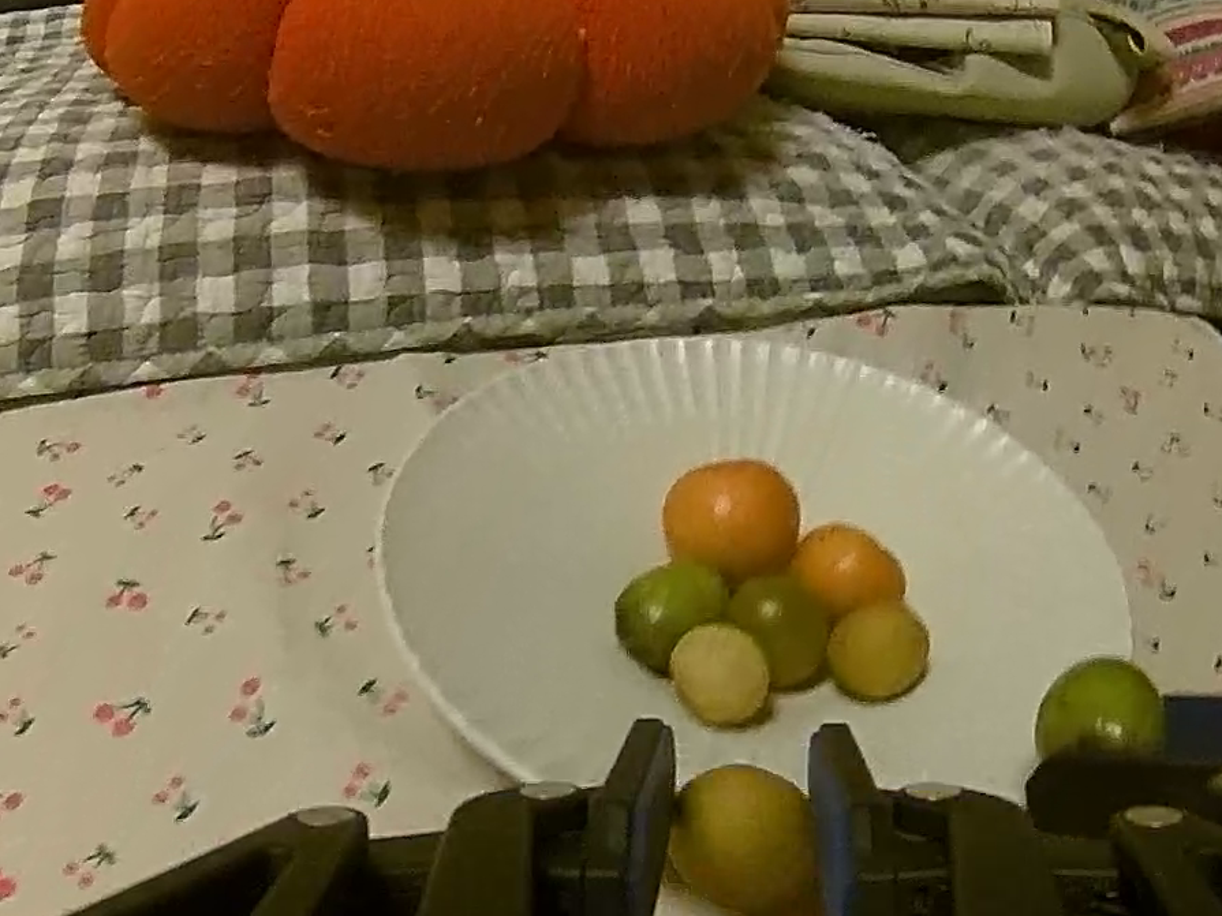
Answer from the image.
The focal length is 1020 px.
(1) Looking at the picture, is the orange fruit at pixel [729, 516] down or up from the big orange pumpkin cushion at pixel [381, 36]? Just say which.
Solution: down
(2) When the big orange pumpkin cushion at pixel [381, 36] is moved to the orange fruit at pixel [729, 516], does it go right or left in the photo?
Solution: right
(3) Quick check: is the orange fruit at pixel [729, 516] more than 8 cm wide?
Solution: no
(4) vertically in the picture, does the white ridged plate at pixel [524, 504] go down or up to reach the big orange pumpkin cushion at pixel [381, 36]?
Solution: up
(5) The orange fruit at pixel [729, 516]: which way does the white ridged plate at pixel [524, 504] have to move to get there, right or left?
Solution: right
